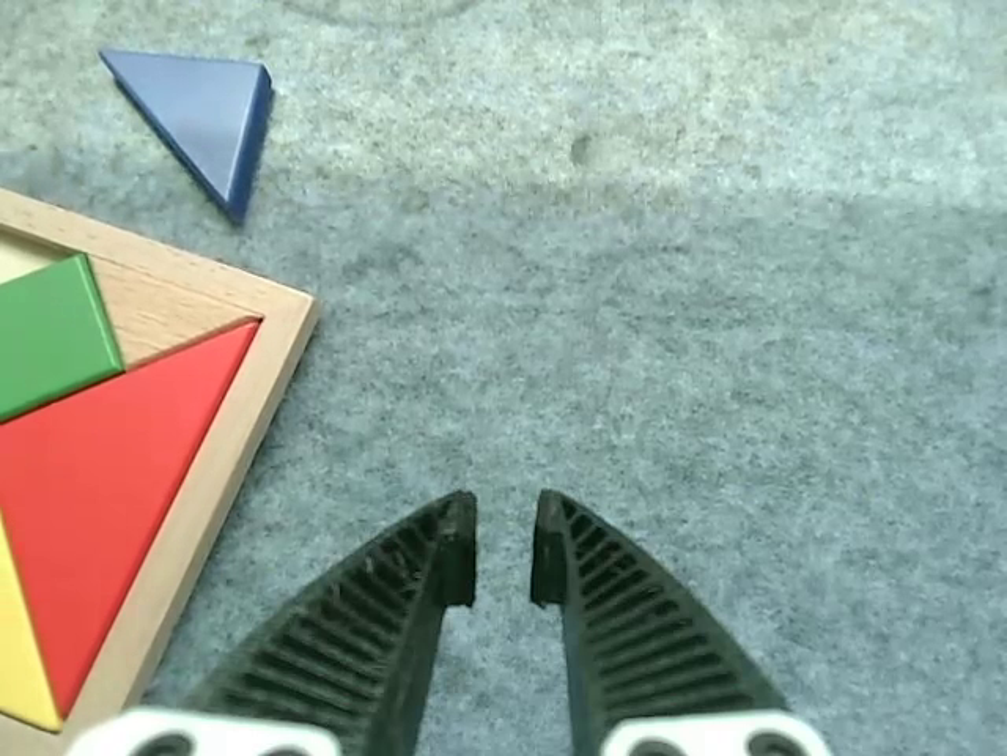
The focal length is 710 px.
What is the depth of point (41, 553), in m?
0.157
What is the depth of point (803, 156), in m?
0.208
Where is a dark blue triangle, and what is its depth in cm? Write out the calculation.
Position in the image: (202, 107)
Opposite edges: (164, 143), (259, 63)
Span in pixels = √((259 − 164)² + (143 − 63)²) = 124 px
Real span ≈ 3.4 cm
Distance = focal length × real span ÷ span in pixels = 710 × 3.4 ÷ 124 = 19.5 cm
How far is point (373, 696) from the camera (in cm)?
7.8
